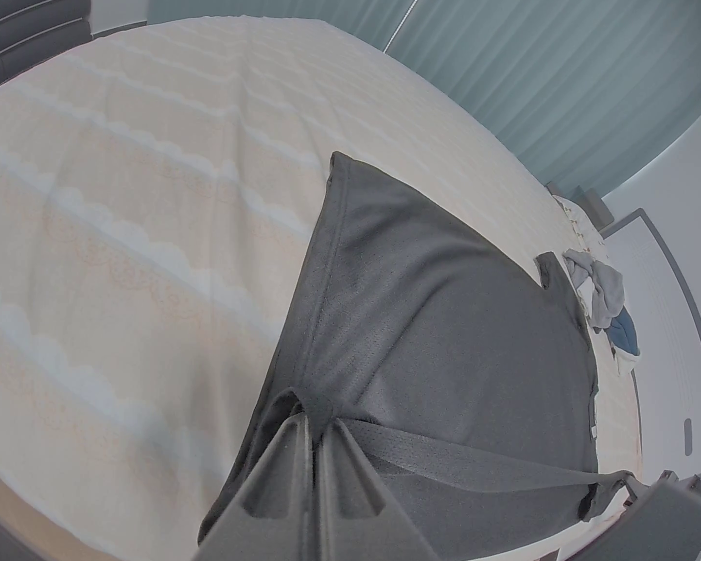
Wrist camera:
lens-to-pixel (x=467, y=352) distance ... 19 centimeters
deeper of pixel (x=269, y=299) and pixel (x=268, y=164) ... Pixel (x=268, y=164)
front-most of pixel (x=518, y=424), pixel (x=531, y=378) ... Pixel (x=518, y=424)
